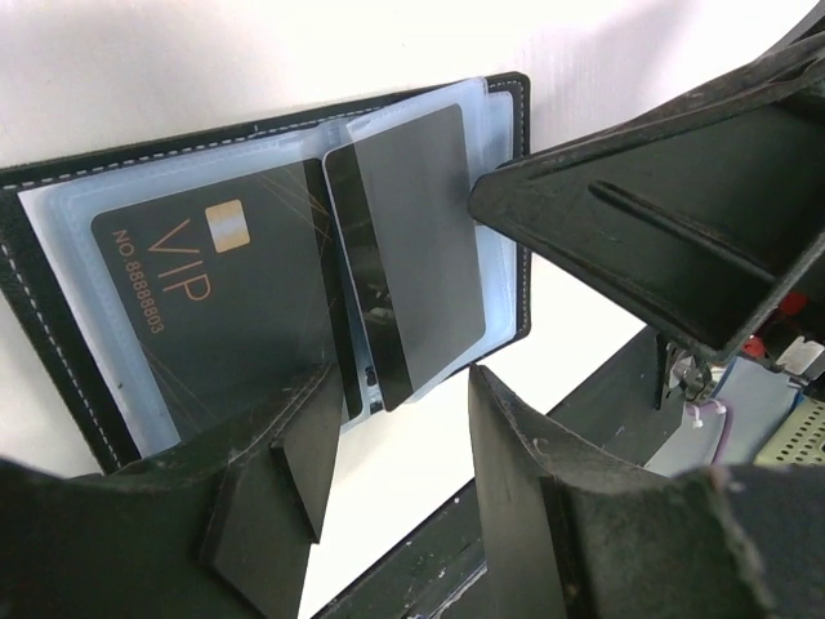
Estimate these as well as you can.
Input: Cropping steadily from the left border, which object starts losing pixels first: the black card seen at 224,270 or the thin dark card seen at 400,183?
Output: The black card.
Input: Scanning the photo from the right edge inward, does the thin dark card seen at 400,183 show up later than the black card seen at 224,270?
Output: No.
